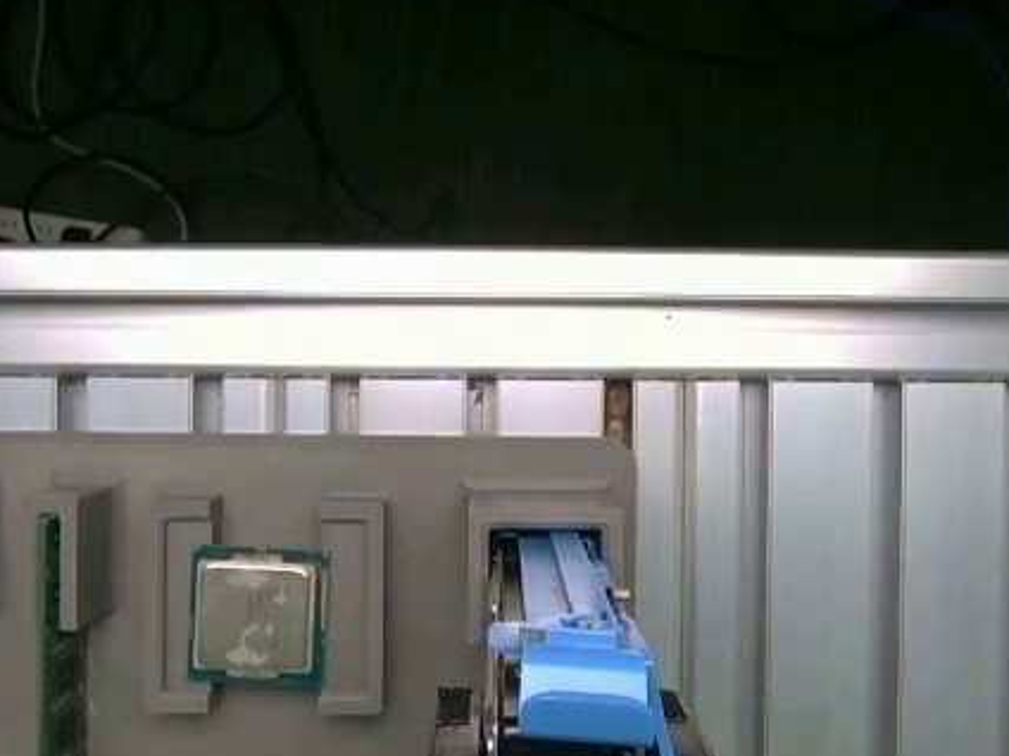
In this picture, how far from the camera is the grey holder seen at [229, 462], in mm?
264 mm

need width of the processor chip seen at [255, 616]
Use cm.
3.6 cm

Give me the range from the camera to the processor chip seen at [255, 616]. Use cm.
25.4 cm

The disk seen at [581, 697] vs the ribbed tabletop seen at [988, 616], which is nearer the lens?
the disk

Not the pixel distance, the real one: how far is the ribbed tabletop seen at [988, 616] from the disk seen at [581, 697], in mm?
200 mm

